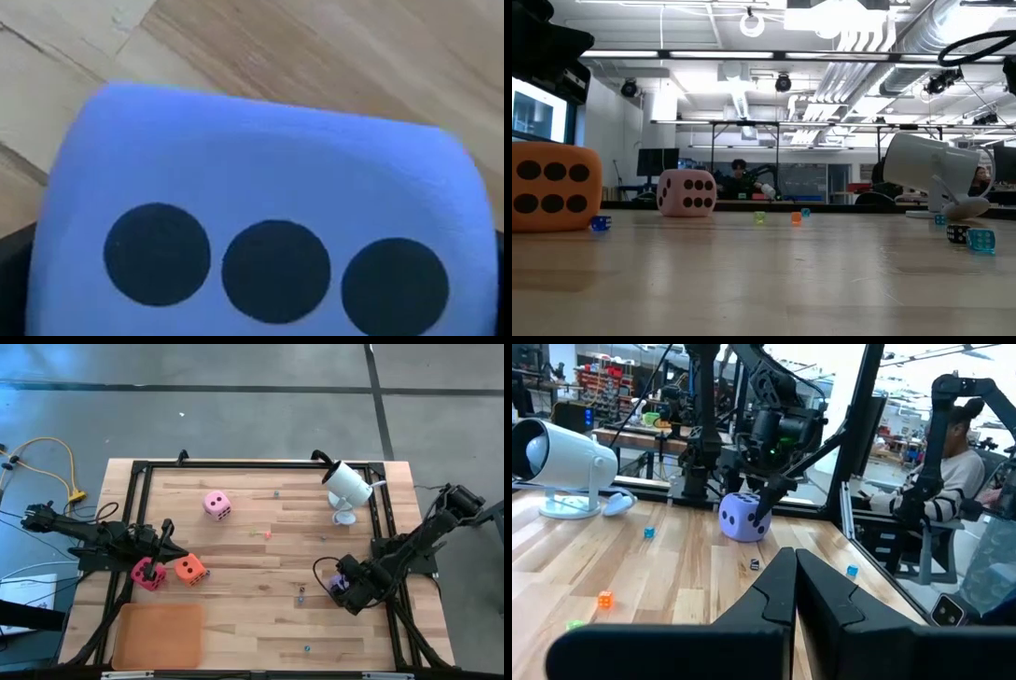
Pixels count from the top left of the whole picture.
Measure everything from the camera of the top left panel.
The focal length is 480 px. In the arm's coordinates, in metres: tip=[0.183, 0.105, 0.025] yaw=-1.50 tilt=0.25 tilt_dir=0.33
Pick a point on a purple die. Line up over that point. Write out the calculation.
Purple die: pixel (264, 269)
Spot straight below the gripper: (259, 227)
Error right in the image ≈ -0.001 m
Error up in the image ≈ 0.006 m (as if seen from straight overhead; perspective puts the point's pixel below the landing spot)
Image right, in the arm's axes = (cos(yaw), sin(yaw)) = (cos(-1.50), sin(-1.50)) = (0.071, -0.997)
Image up, in the arm's axes = (-sin(yaw), cos(yaw)) = (0.997, 0.071)
Move = error right · image right + error up · image up = -0.001 · (0.071, -0.997) + 0.006 · (0.997, 0.071) = (0.006, 0.001) m
New position = tip + move = (0.183, 0.105) + (0.006, 0.001) = (0.189, 0.106) m
Distance to move = √(0.006² + 0.001²) = 0.006 m
Lined up before the move (within 0.02 m)? 0.006 < 0.02, so yes
